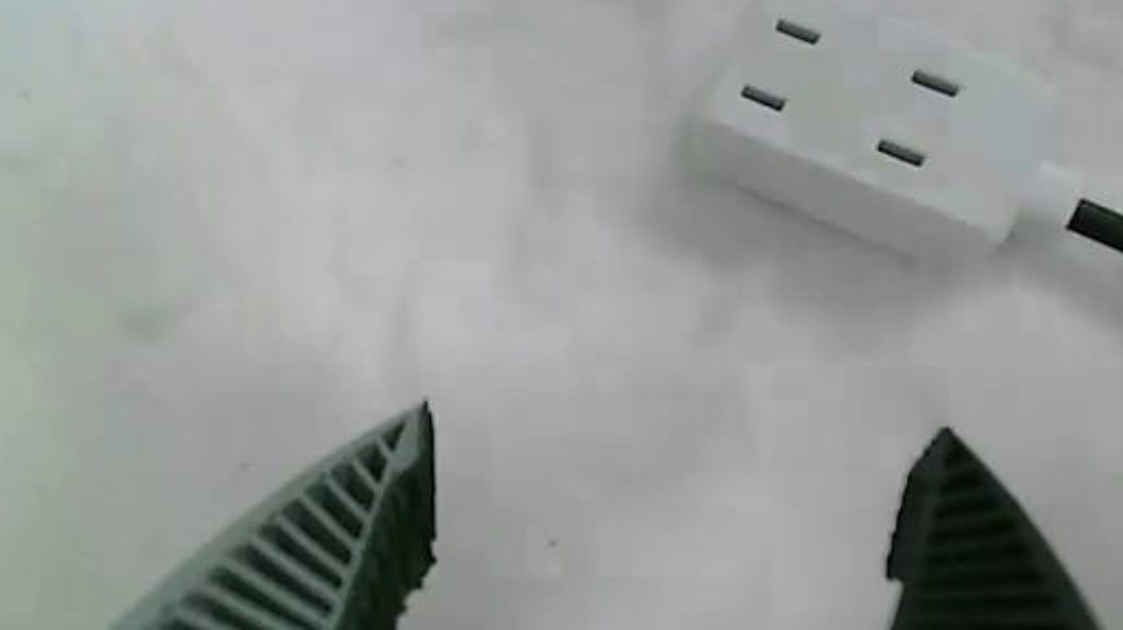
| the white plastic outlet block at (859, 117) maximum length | 5.0 cm |
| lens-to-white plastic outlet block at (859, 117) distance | 15.8 cm |
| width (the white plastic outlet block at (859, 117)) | 3.4 cm |
